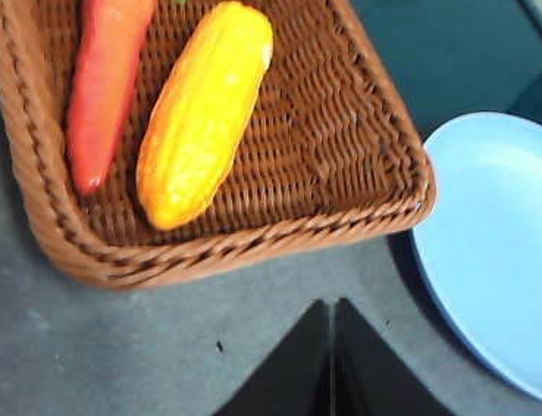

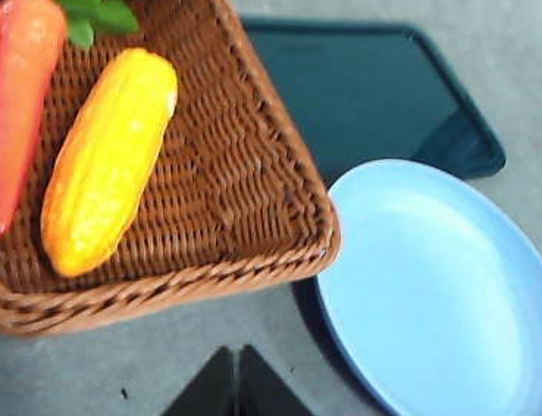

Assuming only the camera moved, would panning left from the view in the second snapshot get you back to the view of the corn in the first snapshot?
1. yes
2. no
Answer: 1
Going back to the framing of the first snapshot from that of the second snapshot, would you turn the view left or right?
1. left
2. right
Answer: 1
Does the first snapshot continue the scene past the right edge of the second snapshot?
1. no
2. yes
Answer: 1
